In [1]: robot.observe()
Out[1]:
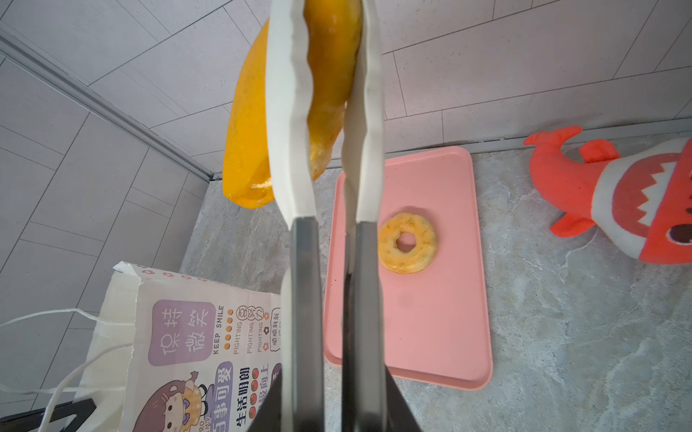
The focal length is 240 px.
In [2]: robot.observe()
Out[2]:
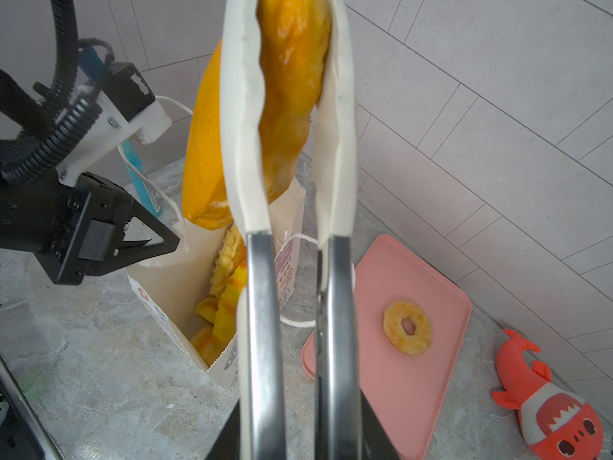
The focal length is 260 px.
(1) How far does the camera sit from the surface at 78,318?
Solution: ~42.5 cm
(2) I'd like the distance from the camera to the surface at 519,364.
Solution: ~51.6 cm
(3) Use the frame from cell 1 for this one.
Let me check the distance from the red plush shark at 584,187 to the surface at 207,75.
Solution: ~61.8 cm
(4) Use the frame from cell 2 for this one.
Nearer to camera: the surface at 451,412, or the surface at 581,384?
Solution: The surface at 451,412
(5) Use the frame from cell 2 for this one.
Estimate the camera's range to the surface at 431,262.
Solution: ~68.4 cm
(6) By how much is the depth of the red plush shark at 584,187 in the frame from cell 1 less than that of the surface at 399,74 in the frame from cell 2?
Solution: 21.6 cm
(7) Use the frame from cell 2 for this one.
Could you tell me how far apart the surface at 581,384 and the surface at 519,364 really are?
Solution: ~20.3 cm
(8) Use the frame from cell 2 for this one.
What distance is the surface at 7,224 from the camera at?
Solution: ~15.0 cm
